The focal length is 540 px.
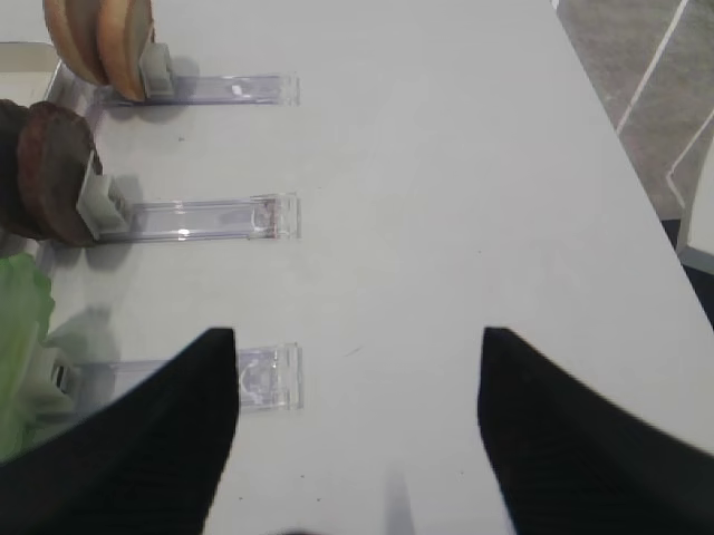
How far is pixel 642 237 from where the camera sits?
0.408 m

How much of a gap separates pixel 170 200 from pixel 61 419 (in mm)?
168

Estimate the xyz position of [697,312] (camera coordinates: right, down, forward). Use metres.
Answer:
(0.228, 0.042, 0.372)

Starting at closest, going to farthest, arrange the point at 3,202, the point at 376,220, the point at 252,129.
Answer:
1. the point at 3,202
2. the point at 376,220
3. the point at 252,129

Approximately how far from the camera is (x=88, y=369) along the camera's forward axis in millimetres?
329

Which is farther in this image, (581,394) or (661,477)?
(581,394)

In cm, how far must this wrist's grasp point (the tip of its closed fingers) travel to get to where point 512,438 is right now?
3.7

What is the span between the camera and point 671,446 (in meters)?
0.073

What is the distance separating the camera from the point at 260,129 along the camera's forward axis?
45.9cm

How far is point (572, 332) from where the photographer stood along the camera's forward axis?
1.177 feet

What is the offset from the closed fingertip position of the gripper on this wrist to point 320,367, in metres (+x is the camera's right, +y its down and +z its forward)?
(-0.024, 0.047, 0.214)

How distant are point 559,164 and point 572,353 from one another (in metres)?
0.172

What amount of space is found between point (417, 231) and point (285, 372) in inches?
5.67

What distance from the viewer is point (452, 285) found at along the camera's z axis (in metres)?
0.377

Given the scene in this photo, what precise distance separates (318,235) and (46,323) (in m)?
0.178

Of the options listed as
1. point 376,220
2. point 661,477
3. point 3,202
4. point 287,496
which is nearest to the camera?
point 661,477

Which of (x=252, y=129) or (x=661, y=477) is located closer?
(x=661, y=477)

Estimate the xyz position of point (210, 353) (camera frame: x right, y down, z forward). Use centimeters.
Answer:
(-2.8, 1.9, 10.2)

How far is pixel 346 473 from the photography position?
0.986ft

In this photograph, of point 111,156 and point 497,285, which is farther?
point 111,156

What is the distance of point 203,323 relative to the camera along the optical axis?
35.1 cm

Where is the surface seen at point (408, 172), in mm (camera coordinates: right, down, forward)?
(39, -63, 439)

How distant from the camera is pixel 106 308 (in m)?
0.355

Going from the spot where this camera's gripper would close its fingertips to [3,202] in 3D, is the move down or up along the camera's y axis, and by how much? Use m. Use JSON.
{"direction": "up", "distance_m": 0.053}

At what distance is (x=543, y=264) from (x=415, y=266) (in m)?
0.092

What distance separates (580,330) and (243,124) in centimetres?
30.9

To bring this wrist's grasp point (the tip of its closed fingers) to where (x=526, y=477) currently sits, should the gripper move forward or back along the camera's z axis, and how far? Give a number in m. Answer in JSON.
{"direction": "back", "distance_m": 0.027}
